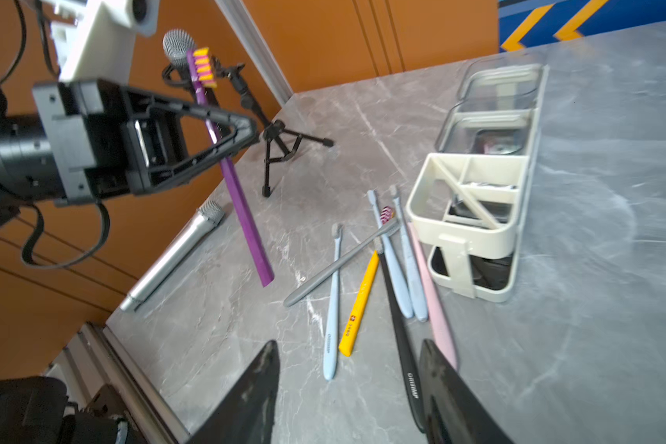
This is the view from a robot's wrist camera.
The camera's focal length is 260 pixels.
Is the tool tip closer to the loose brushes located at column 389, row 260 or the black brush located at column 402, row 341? black brush
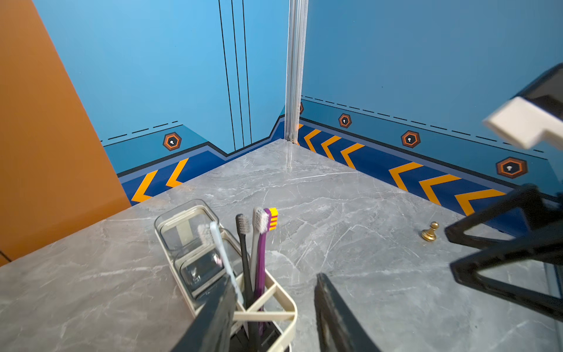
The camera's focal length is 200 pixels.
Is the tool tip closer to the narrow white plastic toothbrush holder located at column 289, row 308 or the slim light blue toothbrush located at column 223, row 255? slim light blue toothbrush
